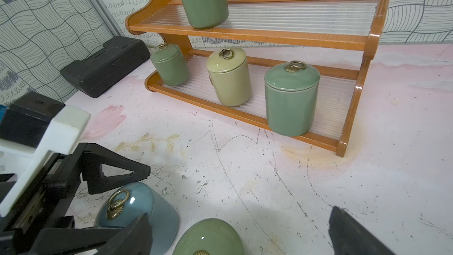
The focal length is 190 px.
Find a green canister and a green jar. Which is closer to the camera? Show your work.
Green canister: pixel (228, 67), depth ≈ 33.4 cm
Green jar: pixel (168, 60), depth ≈ 43.9 cm
Comparison: 33.4 < 43.9
Answer: green canister
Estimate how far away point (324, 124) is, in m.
0.335
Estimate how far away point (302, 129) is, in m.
0.294
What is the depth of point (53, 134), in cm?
14.5
